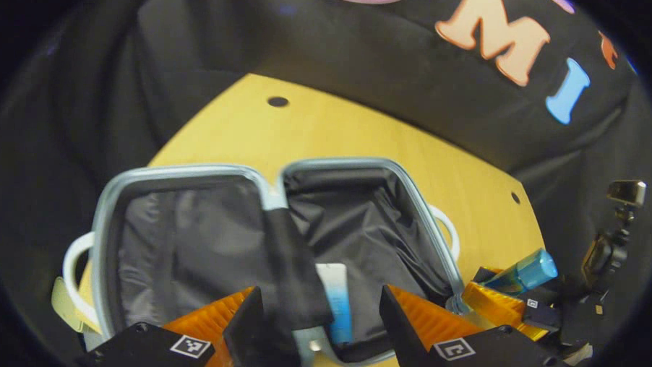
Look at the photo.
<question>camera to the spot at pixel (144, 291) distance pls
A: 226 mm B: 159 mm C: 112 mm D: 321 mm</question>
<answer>B</answer>
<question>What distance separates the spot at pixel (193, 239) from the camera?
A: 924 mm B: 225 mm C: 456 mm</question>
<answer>B</answer>
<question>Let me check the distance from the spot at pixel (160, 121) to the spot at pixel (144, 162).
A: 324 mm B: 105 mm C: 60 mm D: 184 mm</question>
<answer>D</answer>
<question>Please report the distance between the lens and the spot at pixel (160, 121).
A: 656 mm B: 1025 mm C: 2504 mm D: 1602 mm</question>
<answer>A</answer>
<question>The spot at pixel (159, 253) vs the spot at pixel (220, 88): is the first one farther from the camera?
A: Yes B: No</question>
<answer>B</answer>
